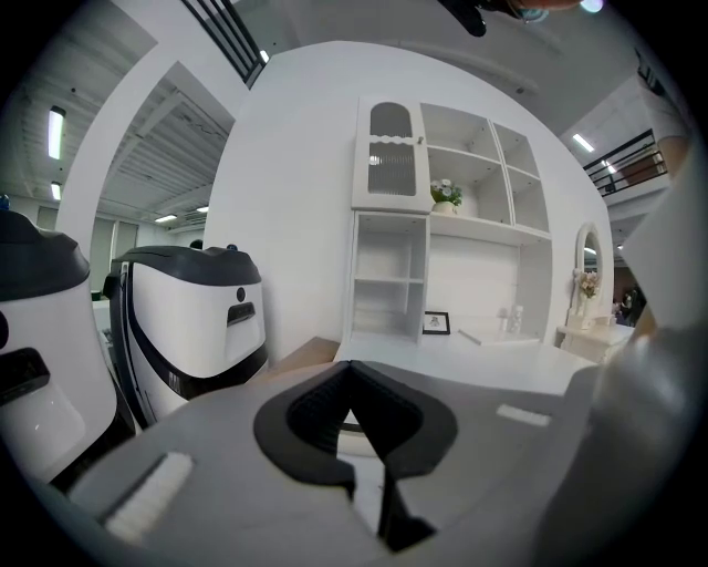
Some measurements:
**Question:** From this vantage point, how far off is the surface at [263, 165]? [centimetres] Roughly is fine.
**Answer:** Looks like 92 centimetres.

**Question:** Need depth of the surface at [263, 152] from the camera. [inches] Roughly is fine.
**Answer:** I'd estimate 36 inches.

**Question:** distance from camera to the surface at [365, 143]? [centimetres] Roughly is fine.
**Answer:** I'd estimate 58 centimetres.

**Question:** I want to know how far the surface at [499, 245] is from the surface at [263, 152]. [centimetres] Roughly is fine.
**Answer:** Approximately 163 centimetres.

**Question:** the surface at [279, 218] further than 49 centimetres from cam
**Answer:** yes

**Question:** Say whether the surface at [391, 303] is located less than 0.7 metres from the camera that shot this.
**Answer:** no

